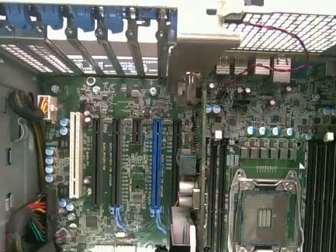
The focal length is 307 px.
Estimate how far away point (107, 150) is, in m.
0.315
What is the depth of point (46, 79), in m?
0.310
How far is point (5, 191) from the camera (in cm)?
25.2
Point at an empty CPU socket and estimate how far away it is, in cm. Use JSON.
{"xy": [262, 215], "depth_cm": 32.2}
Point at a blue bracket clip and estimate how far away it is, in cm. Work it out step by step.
Pixel: (77, 18)
Opposite edges: (74, 19), (94, 18)
Size in pixels = sqrt((94 - 74)^2 + (19 - 18)^2) = 20 px
Real size: about 1.3 cm
Depth = focal length * real size / size in pixels = 307 * 1.3 / 20 = 20.0 cm
